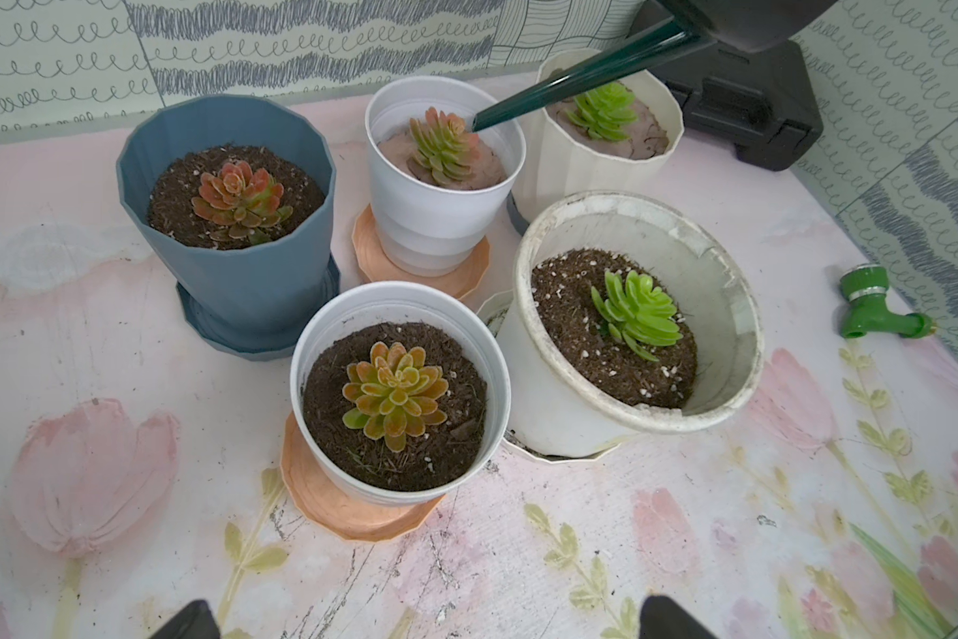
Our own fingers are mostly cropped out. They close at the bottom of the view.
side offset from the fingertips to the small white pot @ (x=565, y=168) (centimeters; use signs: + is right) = 12
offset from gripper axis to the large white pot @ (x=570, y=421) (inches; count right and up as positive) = [4, -3]
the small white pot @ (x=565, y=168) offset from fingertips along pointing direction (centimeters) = 35
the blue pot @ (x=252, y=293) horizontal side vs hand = left
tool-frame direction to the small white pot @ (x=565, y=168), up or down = up
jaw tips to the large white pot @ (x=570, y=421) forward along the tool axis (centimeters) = 19
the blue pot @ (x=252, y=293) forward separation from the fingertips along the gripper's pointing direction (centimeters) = 23
